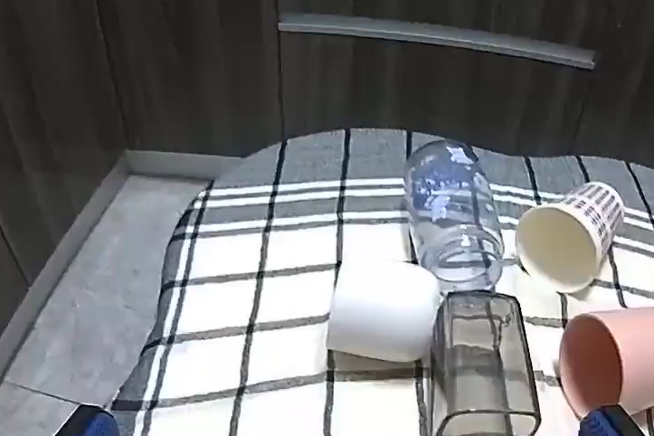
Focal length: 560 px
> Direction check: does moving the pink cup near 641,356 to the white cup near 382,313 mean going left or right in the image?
Left
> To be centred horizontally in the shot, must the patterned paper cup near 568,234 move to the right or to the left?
Left
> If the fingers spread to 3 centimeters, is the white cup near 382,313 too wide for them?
Yep
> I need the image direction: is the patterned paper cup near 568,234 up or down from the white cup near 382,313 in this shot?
Up
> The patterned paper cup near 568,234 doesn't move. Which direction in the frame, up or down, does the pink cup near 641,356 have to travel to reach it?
Up
